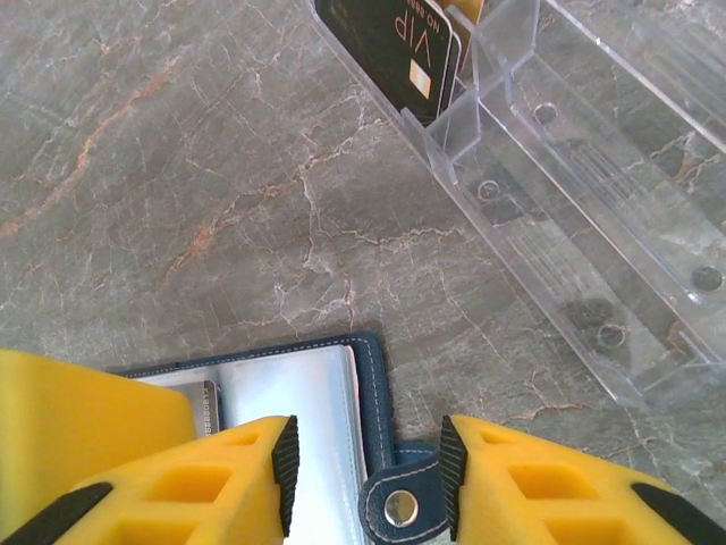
**Question:** side-to-side offset of the dark VIP card at <391, 45> from fingertips
[cm] Use signs: + is right.
**Answer:** 0.8

**Question:** Approach-axis distance from fingertips to the dark VIP card at <391, 45>, please. [cm]
**Answer:** 9.4

**Question:** To have my jaws aim straight at the dark VIP card at <391, 45>, which way in my camera view: up or down?
**Answer:** up

